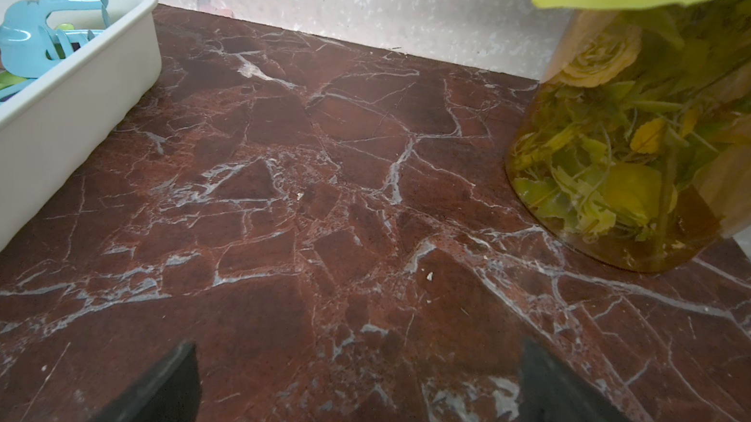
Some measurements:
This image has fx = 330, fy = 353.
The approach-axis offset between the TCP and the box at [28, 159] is 96 mm.
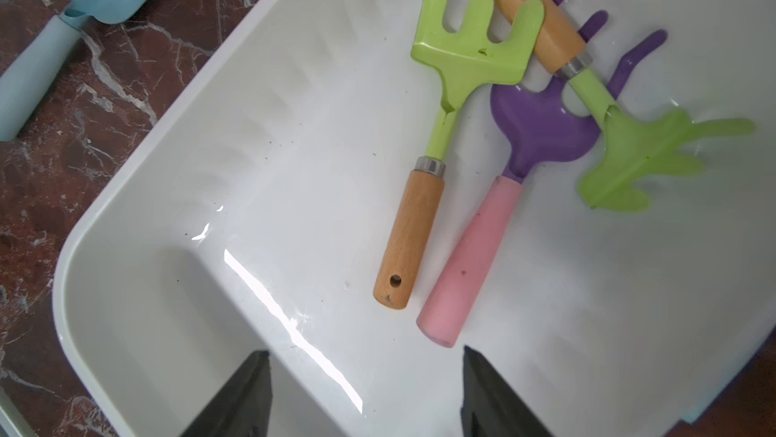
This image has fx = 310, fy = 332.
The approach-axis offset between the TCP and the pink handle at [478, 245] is 86 mm.
